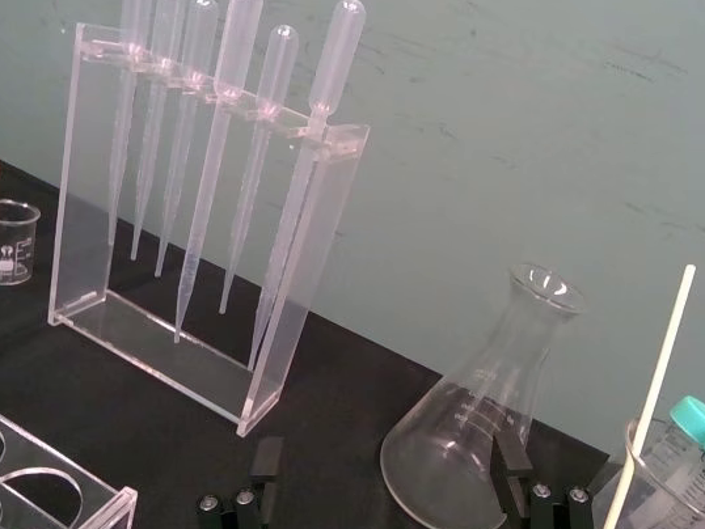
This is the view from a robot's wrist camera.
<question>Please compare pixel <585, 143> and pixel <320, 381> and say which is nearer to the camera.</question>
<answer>Pixel <320, 381>.</answer>
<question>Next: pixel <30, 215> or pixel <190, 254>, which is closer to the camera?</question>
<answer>Pixel <190, 254>.</answer>
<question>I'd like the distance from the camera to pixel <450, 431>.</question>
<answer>About 27.4 cm.</answer>
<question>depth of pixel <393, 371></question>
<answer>About 41.1 cm.</answer>
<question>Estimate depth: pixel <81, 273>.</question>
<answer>About 34.0 cm.</answer>
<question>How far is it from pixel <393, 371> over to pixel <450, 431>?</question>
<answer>About 13.8 cm.</answer>
